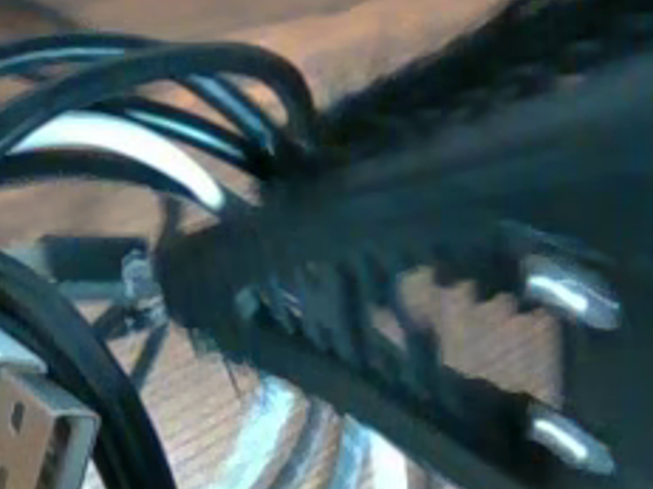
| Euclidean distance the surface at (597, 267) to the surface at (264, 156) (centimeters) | 6.9 |
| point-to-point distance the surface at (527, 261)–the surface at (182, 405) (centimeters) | 21.6 |
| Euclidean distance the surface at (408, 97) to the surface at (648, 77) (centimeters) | 5.8 |
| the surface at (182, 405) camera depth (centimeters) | 29.6 |
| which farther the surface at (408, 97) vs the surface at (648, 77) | surface at (408, 97) |
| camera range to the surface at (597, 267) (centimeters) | 9.4 |
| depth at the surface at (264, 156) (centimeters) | 15.0 |
